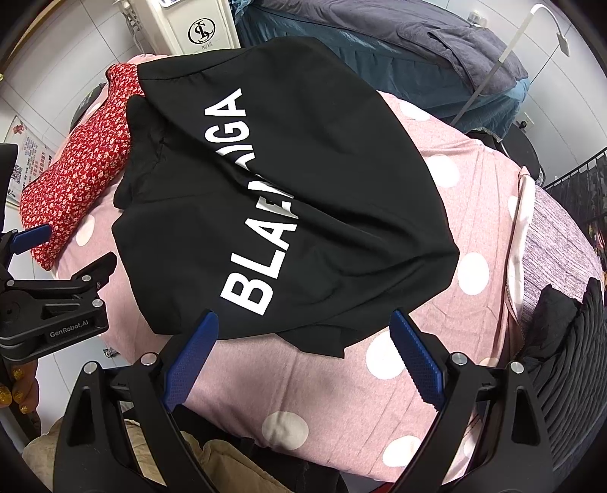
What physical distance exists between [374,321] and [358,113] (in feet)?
0.929

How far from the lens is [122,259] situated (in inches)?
10.87

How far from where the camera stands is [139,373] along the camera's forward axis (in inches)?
2.37

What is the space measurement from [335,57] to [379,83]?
698 mm

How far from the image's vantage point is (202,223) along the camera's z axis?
0.892 feet

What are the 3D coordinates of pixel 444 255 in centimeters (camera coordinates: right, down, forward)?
(18.2, 1.1, 26.0)

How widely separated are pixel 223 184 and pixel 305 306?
199 millimetres

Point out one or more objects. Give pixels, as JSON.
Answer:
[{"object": "dark blue bed", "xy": [398, 49]}]

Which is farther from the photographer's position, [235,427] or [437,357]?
[235,427]

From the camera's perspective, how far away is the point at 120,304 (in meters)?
0.307

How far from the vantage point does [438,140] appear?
371 mm

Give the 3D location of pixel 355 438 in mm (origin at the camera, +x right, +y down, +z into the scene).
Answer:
(81, 289, 257)

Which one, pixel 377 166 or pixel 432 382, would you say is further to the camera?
pixel 377 166

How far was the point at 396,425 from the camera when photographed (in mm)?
255

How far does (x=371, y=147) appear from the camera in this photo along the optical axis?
29.1 cm

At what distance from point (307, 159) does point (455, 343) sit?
350 mm

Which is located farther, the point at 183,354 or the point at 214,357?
the point at 214,357

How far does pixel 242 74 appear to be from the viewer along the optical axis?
0.264 meters
